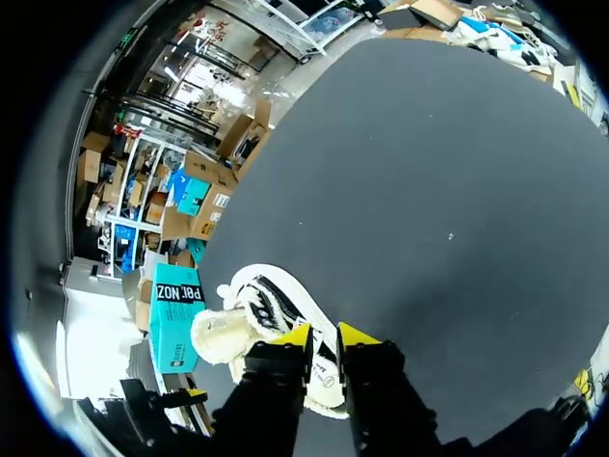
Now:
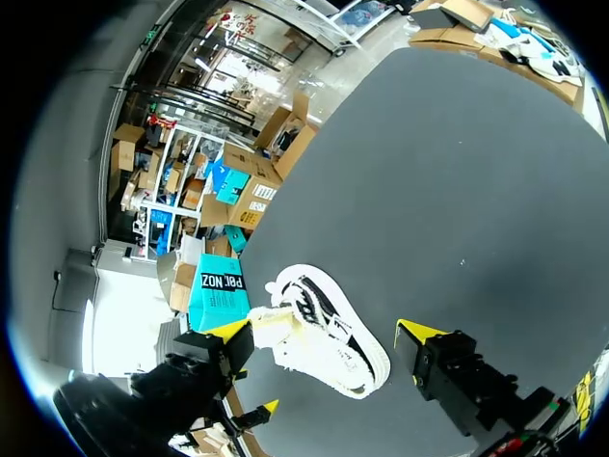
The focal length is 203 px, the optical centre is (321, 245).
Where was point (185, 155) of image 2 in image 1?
[148, 166]
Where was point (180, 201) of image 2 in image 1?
[143, 216]
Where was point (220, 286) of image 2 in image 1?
[176, 298]
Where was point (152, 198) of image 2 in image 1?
[116, 212]
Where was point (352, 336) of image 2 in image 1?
[323, 343]
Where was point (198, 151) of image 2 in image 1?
[160, 163]
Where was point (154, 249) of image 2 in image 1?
[119, 267]
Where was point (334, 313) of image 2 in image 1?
[299, 316]
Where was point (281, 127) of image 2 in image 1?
[243, 135]
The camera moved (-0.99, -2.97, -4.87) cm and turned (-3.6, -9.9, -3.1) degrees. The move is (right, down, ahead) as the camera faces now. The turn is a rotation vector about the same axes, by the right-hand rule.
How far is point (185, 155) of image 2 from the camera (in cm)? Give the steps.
In image 1: (148, 166)
Lens distortion: too large to triangulate
Depth ≈ 190.4 cm
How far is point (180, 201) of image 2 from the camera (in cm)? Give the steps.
In image 1: (143, 216)
Lens distortion: too large to triangulate
Depth ≈ 226.8 cm
